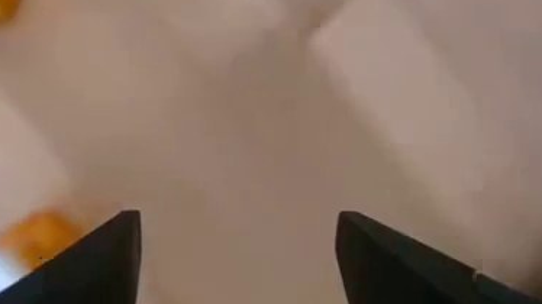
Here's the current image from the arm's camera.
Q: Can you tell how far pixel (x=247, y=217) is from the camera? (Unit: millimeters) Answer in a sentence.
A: The range from the camera to pixel (x=247, y=217) is 252 millimeters.
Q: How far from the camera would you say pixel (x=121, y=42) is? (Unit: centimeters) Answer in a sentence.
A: The depth of pixel (x=121, y=42) is 23 centimeters.
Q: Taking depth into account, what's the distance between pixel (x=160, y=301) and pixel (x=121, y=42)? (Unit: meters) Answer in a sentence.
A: Between pixel (x=160, y=301) and pixel (x=121, y=42), the distance is 0.15 meters.
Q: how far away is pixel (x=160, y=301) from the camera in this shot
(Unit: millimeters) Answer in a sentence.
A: Pixel (x=160, y=301) lies at roughly 263 millimeters from the camera.
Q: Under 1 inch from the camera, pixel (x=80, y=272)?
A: No.
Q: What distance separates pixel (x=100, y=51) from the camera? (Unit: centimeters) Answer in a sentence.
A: Pixel (x=100, y=51) appears at a camera distance of 23 centimeters.
